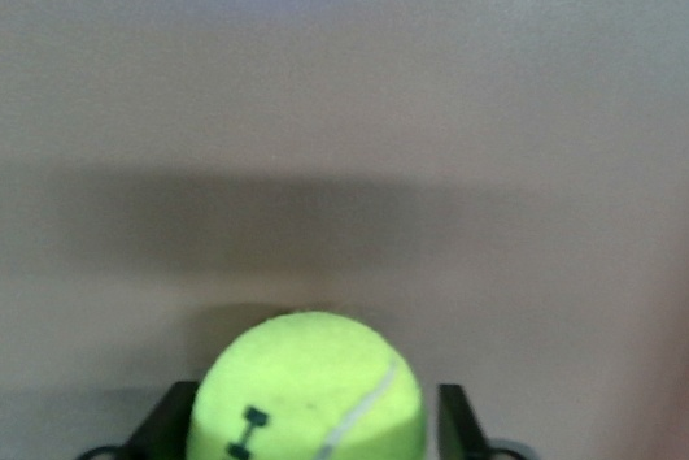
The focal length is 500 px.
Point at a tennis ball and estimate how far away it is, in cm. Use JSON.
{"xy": [308, 426], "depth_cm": 11.9}
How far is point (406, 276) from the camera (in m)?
0.176
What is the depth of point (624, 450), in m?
0.260
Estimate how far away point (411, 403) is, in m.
0.134
